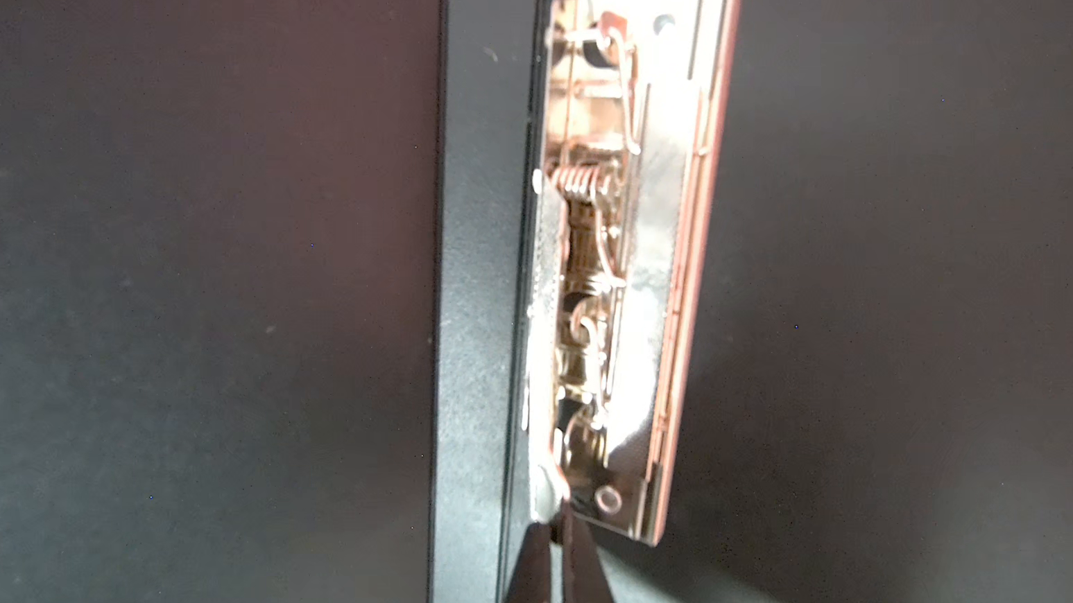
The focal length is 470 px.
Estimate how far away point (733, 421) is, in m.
0.090
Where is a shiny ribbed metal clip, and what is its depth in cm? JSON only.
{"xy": [639, 41], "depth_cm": 8.5}
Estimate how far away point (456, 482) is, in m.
0.119
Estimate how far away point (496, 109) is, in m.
0.102
